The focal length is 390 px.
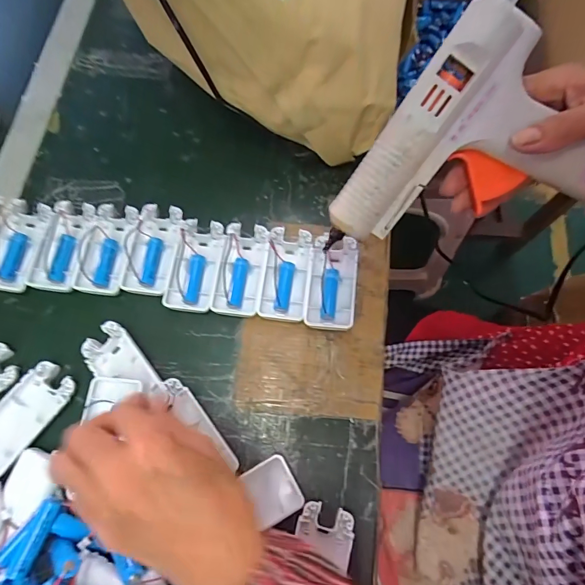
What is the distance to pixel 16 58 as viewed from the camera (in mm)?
671

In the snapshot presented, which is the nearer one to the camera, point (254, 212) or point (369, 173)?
point (369, 173)

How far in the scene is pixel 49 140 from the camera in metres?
0.440

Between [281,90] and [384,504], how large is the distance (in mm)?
441

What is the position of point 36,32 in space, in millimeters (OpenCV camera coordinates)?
(-417, -423, 631)

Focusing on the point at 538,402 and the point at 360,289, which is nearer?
the point at 538,402

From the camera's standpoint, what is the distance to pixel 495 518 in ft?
1.057

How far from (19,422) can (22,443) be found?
1.8 cm

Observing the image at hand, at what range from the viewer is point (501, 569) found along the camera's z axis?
320 mm

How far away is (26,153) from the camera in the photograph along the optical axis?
0.425 metres

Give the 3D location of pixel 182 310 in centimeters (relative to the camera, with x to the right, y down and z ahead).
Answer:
(-10.7, 1.7, 37.4)

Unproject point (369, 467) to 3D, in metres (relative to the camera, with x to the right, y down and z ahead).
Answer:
(0.066, 0.150, 0.334)

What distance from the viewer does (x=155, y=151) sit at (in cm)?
44.7

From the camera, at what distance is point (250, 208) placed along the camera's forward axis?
0.415 metres

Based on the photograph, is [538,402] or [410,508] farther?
[410,508]

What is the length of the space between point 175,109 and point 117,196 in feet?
0.423

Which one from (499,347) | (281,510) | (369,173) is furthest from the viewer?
(499,347)

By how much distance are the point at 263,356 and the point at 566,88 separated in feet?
1.003

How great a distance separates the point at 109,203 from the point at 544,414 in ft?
1.474

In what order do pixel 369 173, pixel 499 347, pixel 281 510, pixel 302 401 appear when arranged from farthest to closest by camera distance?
pixel 499 347 > pixel 302 401 > pixel 281 510 > pixel 369 173

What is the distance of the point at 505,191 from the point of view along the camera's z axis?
285 mm

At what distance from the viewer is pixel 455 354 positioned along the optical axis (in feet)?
1.561

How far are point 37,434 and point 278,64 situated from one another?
0.378 m
